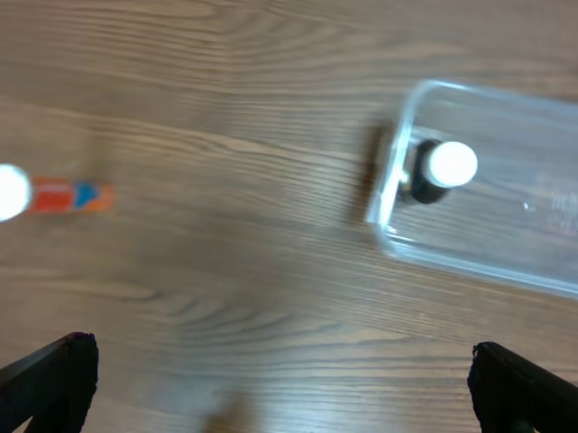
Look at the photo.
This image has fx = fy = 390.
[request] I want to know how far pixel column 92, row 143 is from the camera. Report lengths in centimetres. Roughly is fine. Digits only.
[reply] 38
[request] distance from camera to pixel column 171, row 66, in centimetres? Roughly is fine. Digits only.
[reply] 38
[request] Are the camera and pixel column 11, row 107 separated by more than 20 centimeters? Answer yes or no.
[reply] yes
